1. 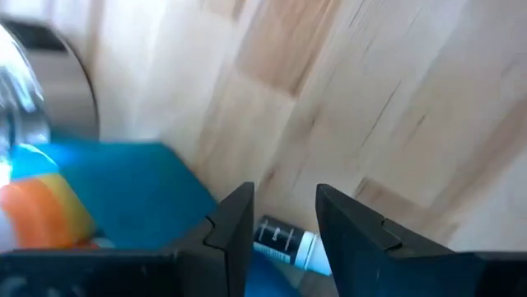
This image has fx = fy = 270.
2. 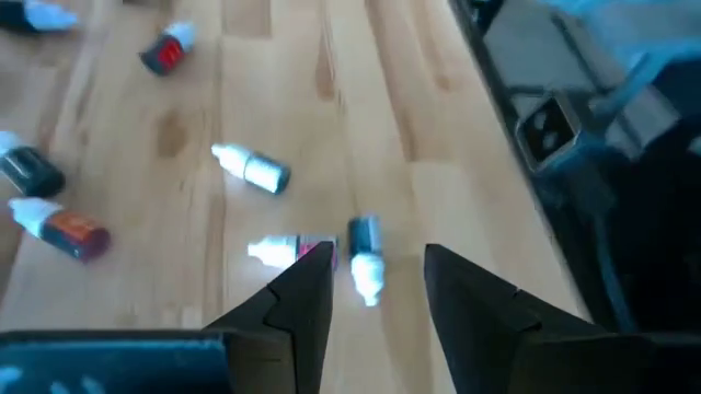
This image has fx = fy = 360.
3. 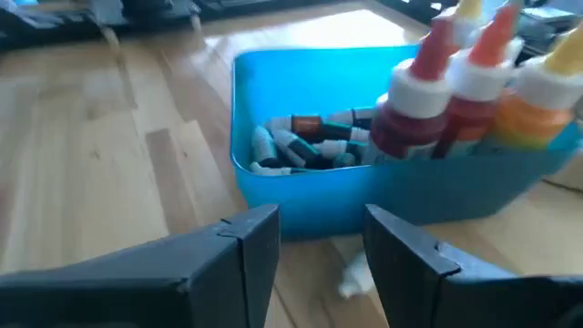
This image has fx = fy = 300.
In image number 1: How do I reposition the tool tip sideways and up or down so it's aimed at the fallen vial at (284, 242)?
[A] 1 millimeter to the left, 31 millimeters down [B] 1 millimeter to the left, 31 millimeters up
A
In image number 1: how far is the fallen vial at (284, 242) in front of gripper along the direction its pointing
11 millimeters
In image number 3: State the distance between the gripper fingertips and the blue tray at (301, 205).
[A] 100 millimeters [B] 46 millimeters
B
